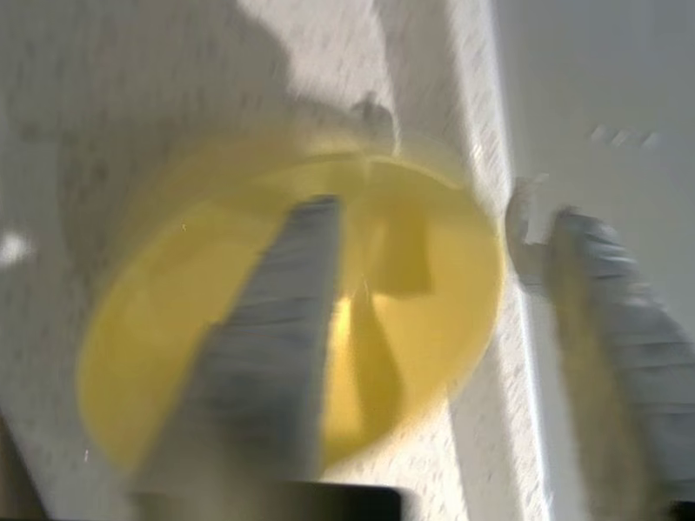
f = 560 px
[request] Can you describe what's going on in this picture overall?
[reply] Two grey gripper fingers reach over a round yellow dish-like object on a pale speckled counter. A smooth grey area runs along the right side past the counter's edge. The picture is blurry, and there are strong shadows and a bright reflection on the yellow object.
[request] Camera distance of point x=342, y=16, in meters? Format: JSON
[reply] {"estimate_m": 0.205}
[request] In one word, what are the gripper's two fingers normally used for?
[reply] Grasping
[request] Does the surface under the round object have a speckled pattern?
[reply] Yes, the surface is covered in small speckles.
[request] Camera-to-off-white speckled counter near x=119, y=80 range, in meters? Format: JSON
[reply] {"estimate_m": 0.178}
